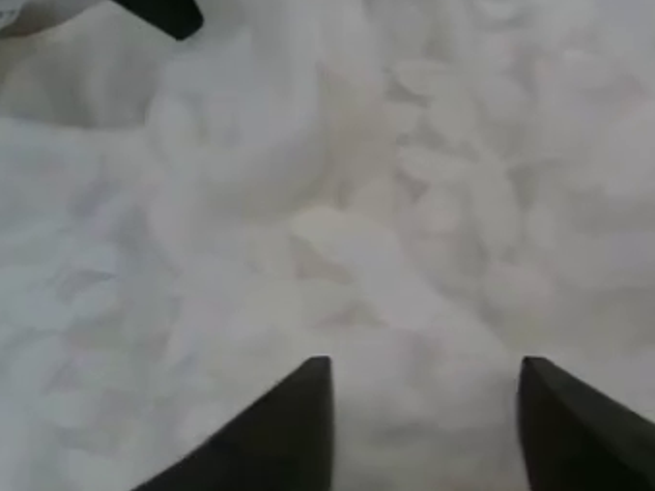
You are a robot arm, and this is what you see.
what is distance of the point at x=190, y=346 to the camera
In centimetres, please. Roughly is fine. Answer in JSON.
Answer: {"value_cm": 16}
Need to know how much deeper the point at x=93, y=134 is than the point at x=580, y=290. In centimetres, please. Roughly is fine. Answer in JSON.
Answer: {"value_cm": 7}
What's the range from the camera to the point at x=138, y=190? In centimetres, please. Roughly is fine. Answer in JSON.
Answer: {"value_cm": 19}
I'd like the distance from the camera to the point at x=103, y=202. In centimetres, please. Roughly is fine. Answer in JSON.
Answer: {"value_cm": 19}
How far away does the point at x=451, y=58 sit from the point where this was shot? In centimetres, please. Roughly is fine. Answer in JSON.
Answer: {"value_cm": 17}
